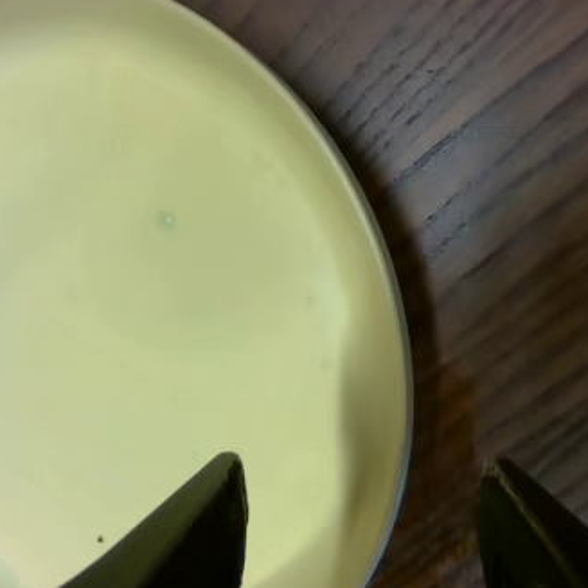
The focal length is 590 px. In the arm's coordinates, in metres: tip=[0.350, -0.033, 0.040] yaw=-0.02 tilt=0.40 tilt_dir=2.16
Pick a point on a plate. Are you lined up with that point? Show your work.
Plate: pixel (98, 276)
Going straight down, the gripper lands at: (388, 430)
Offset right in the picture ≈ -0.080 m
Offset up in the picture ≈ 0.027 m
Picture right, in the arm's axes = (cos(yaw), sin(yaw)) = (cos(-0.02), sin(-0.02)) = (1.000, -0.020)
Picture up, in the arm's axes = (-sin(yaw), cos(yaw)) = (0.020, 1.000)
Move = offset right × picture right + offset up × picture up = -0.080 × (1.000, -0.020) + 0.027 × (0.020, 1.000) = (-0.079, 0.029) m
New position = tip + move = (0.350, -0.033) + (-0.079, 0.029) = (0.271, -0.004) m
Distance to move = √((-0.079)² + 0.029²) = 0.084 m
Lined up (within 0.02 m)? 0.084 ≥ 0.02, so no
